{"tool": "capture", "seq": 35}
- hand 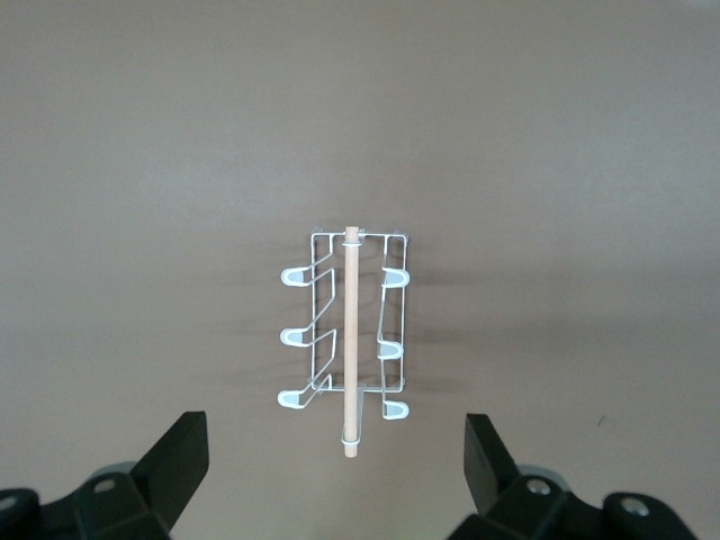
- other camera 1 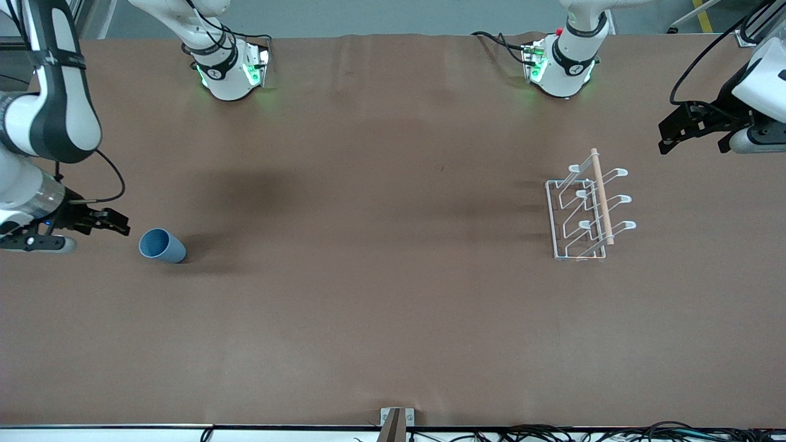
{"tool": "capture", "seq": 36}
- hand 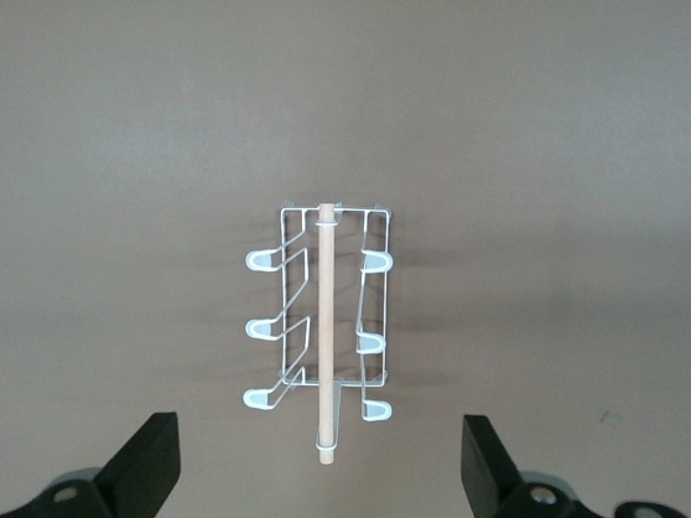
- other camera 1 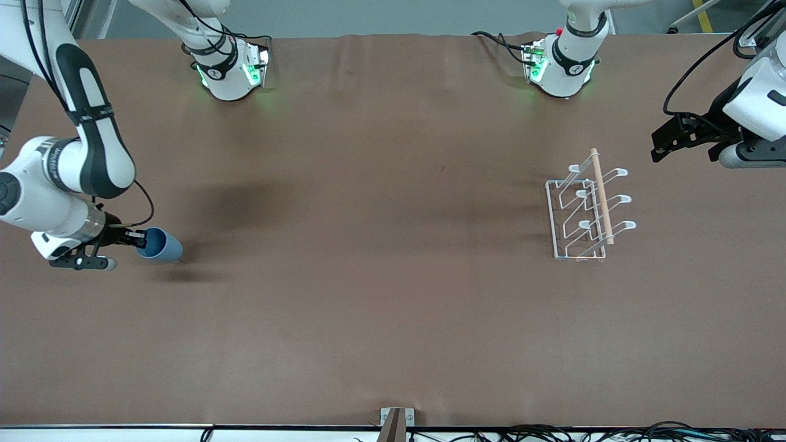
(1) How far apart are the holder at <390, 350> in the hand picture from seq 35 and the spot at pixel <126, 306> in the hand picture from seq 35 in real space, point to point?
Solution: Roughly 0.425 m.
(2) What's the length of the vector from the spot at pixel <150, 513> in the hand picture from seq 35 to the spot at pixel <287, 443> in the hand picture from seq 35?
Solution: Roughly 0.621 m.
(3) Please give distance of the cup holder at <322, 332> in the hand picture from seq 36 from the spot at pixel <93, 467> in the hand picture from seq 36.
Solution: Roughly 0.424 m.
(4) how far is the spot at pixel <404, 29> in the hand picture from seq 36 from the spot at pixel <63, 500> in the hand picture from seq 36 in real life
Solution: Roughly 0.582 m.
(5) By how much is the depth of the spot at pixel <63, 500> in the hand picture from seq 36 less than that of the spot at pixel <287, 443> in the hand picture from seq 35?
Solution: 0.565 m.
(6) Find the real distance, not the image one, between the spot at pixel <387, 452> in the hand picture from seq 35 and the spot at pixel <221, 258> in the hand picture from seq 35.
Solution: Roughly 0.384 m.
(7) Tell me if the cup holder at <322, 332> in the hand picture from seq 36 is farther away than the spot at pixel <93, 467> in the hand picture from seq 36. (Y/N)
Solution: N.
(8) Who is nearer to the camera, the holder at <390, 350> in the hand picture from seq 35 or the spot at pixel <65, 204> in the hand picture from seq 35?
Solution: The holder at <390, 350> in the hand picture from seq 35.
